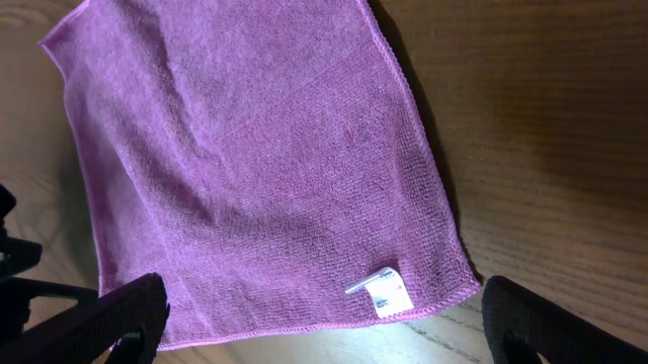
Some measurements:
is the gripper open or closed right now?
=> it's open
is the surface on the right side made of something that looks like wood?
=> yes, it looks like dark wood
Pick the nearer of the white tag seen at (385,293) and the surface at (625,165).
=> surface at (625,165)
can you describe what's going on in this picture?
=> a purple cloth with a small white tag near one edge is spread out on a dark brown, wood-looking surface. black gripper fingers poke in from the lower left and lower right corners, and there's another dark object at the left edge.
What's the camera's distance to the surface at (212,329) in centimetres? Leave out the unit.
=> 22.4
